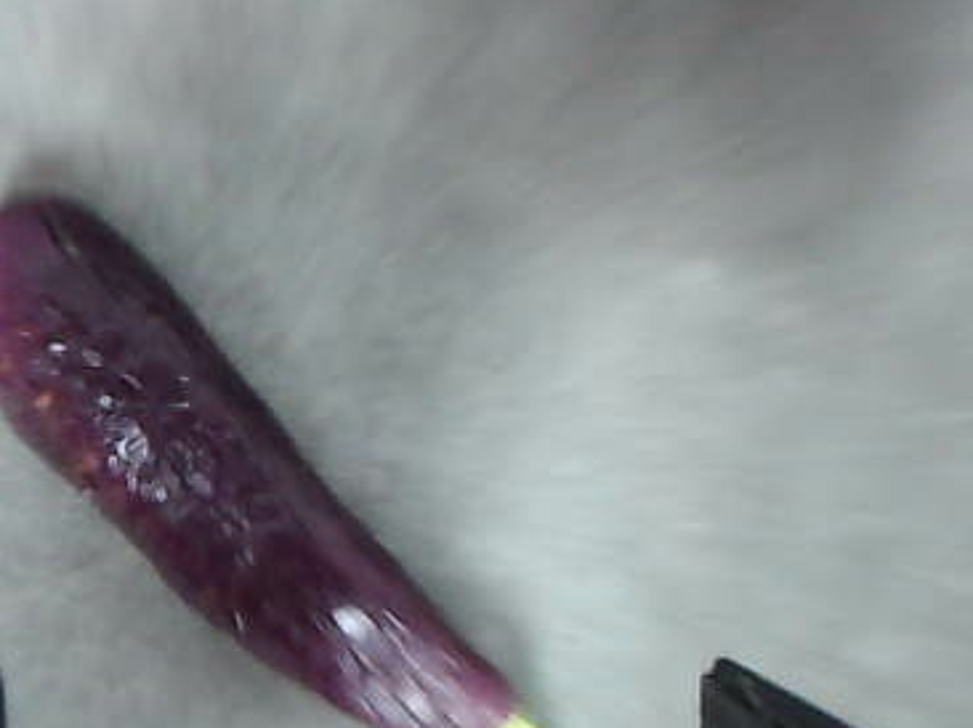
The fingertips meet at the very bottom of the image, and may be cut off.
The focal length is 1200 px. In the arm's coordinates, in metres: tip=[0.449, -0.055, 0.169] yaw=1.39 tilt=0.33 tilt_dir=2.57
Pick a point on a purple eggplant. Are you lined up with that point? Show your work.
Purple eggplant: at (216, 511)
Going straight down, the gripper lands at: (287, 565)
Error right in the image: about -0.014 m
Error up in the image: about 0.011 m
Image right, in the arm's axes = (cos(yaw), sin(yaw)) = (cos(1.39), sin(1.39)) = (0.180, 0.984)
Image up, in the arm's axes = (-sin(yaw), cos(yaw)) = (-0.984, 0.180)
Move = error right * image right + error up * image up = -0.014 * (0.180, 0.984) + 0.011 * (-0.984, 0.180) = (-0.013, -0.012) m
New position = tip + move = (0.449, -0.055) + (-0.013, -0.012) = (0.436, -0.067) m
Distance to move = sqrt((-0.013)^2 + (-0.012)^2) = 0.018 m
Lined up (within 0.02 m)? 0.018 < 0.02, so yes
